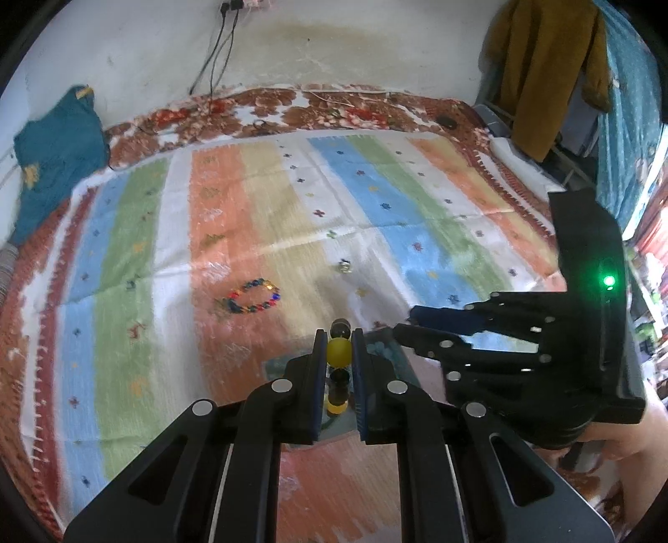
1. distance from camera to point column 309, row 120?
Approximately 718 millimeters
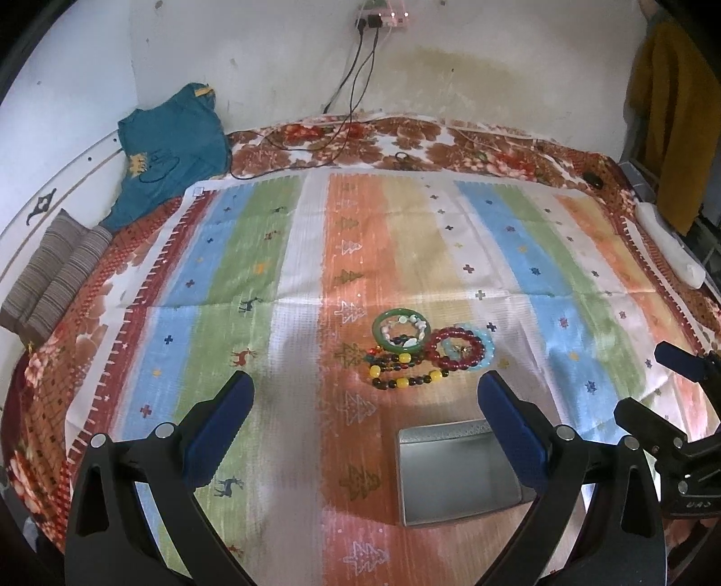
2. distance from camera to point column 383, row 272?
Approximately 424 millimeters
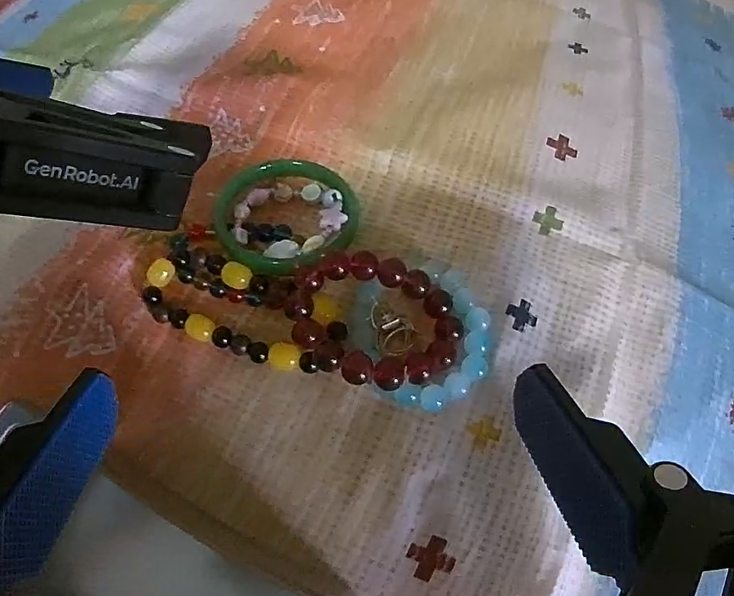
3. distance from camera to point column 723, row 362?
Approximately 222 millimeters
